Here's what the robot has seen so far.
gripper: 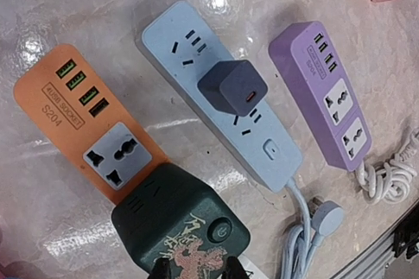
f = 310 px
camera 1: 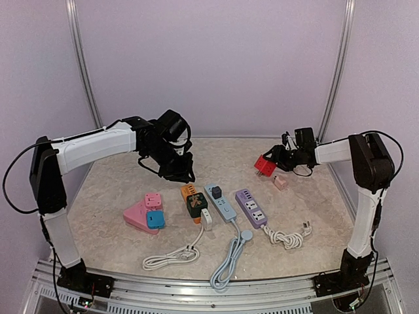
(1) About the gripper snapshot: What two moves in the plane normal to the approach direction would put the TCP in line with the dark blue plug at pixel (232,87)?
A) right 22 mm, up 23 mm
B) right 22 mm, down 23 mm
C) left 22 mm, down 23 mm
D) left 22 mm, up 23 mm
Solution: A) right 22 mm, up 23 mm
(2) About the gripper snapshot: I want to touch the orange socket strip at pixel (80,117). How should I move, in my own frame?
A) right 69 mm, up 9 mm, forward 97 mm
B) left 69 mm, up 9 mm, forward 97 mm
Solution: B) left 69 mm, up 9 mm, forward 97 mm
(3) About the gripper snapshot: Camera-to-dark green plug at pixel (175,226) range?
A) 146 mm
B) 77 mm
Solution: A) 146 mm
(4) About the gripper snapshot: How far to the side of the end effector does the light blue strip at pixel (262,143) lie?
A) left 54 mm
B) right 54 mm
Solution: B) right 54 mm
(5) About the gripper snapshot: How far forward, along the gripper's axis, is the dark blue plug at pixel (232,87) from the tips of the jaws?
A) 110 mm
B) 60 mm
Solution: A) 110 mm
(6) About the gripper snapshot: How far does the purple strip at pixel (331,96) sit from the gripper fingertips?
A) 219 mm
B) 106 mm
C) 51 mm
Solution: A) 219 mm
